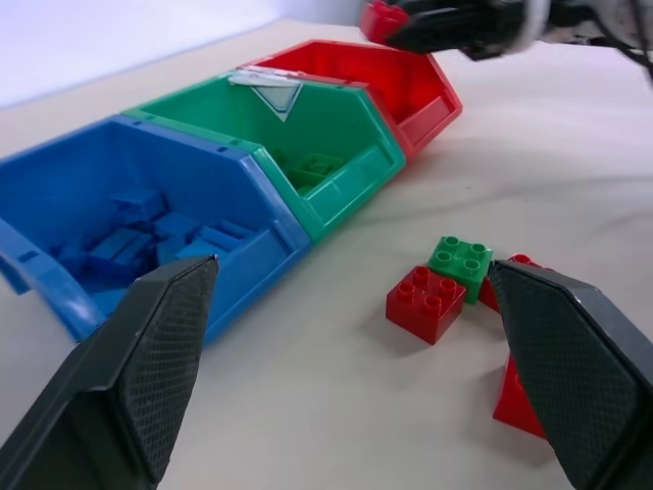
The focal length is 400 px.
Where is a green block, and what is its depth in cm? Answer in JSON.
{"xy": [456, 259], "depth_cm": 23.5}
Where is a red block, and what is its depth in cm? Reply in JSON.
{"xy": [424, 303], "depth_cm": 20.8}
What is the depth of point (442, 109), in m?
0.36
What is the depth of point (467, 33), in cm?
28.8
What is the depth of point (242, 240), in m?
0.22
